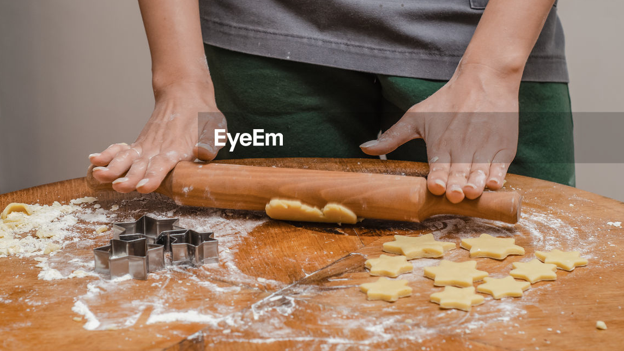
I'm curious how long the star-shaped dough cookie at pixel [417, 246] is. Give it in cm. Leave out the unit.
6.0
How long is the star-shaped cookie cutter at pixel [147, 227] in cm? Leave out the unit.
6.3
I'd like the distance from the camera to the star-shaped dough cookie at pixel [417, 246]. Give it in cm. Leave out the unit.
70.1
Estimate the true distance between the star-shaped dough cookie at pixel [417, 246] and the star-shaped cookie cutter at pixel [147, 227]. Give it in cm. Leave out the unit.
23.7
